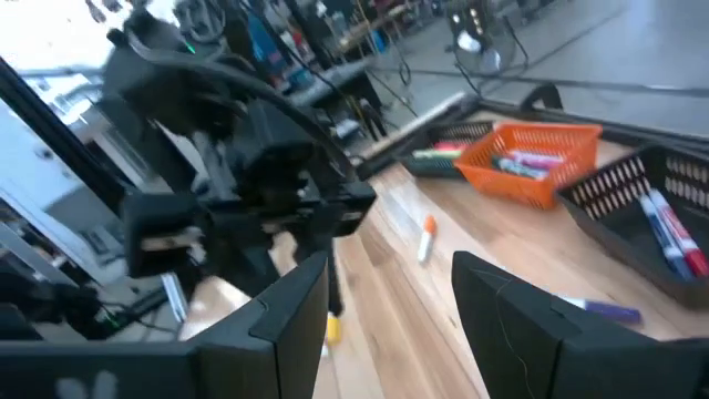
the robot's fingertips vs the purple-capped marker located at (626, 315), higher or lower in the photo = higher
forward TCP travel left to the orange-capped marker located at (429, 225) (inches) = 15
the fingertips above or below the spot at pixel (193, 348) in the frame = above
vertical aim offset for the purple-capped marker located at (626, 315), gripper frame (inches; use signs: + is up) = -5
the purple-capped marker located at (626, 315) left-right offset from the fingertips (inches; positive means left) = -8
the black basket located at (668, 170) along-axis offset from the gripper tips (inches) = 9
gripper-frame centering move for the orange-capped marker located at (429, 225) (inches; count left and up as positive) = [-4, -6]
